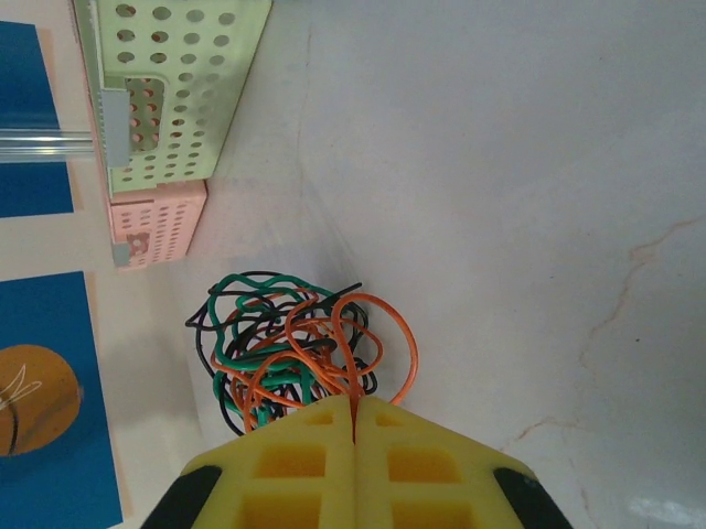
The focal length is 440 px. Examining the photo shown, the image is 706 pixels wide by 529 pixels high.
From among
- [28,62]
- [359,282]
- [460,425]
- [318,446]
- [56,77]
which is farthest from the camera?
[56,77]

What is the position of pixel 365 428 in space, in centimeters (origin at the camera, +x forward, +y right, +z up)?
(7.6, 0.3, -2.9)

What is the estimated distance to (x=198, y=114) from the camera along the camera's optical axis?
281mm

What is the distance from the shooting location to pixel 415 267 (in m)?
0.15

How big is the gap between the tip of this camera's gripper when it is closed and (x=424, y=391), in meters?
0.07

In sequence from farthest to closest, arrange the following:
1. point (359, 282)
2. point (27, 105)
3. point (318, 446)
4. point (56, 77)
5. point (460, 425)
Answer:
point (27, 105) → point (56, 77) → point (359, 282) → point (460, 425) → point (318, 446)

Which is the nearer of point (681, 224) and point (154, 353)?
point (681, 224)

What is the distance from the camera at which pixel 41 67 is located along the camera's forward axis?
1.993 feet

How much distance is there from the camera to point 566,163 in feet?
0.32

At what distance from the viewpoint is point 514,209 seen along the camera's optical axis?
11.2 centimetres

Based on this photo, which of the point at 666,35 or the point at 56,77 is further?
the point at 56,77

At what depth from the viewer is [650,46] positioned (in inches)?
3.16

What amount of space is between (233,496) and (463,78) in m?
0.11

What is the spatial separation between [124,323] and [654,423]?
80.8cm

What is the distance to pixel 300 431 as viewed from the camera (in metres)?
0.07

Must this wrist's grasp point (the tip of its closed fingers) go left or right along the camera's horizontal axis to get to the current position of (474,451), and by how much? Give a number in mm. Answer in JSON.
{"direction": "right", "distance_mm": 18}

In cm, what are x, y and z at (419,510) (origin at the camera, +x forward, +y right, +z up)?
(6.0, 1.0, -3.4)

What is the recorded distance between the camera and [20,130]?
72.6cm

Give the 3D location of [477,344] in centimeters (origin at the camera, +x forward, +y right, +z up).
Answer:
(13.1, 3.8, -2.4)

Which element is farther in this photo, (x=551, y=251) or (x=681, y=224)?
(x=551, y=251)

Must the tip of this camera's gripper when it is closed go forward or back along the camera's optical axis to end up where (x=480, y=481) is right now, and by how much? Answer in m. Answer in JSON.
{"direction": "back", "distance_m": 0.033}

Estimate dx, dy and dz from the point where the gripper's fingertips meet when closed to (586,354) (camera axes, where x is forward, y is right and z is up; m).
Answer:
(0.006, 0.053, 0.013)

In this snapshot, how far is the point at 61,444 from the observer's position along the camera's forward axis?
66.7cm

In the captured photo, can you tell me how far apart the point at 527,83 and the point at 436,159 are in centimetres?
3.7

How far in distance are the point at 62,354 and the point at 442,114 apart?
0.78 meters

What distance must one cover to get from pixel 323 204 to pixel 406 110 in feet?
0.24

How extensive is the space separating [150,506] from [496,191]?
31.53 inches
